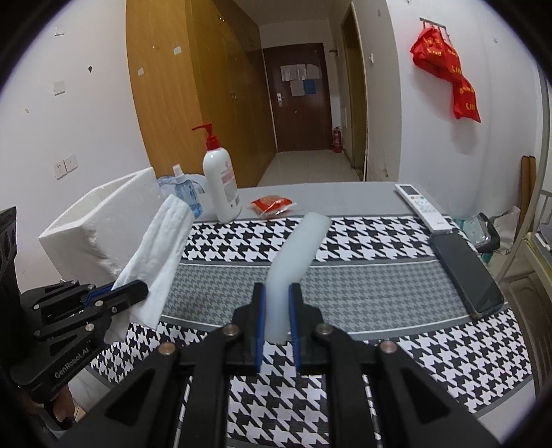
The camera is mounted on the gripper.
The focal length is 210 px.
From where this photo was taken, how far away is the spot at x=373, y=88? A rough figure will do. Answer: 1.3 metres
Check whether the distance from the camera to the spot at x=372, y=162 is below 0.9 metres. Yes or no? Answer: no
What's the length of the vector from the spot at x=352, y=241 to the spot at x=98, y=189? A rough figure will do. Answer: 0.5 metres
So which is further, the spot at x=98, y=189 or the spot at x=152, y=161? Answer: the spot at x=152, y=161
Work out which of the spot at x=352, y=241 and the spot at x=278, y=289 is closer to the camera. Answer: the spot at x=278, y=289
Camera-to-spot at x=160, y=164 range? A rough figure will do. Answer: 1.5 metres
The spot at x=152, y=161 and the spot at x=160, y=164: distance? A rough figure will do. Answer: 0.1 metres
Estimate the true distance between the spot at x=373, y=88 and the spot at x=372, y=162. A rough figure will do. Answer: 0.7 metres
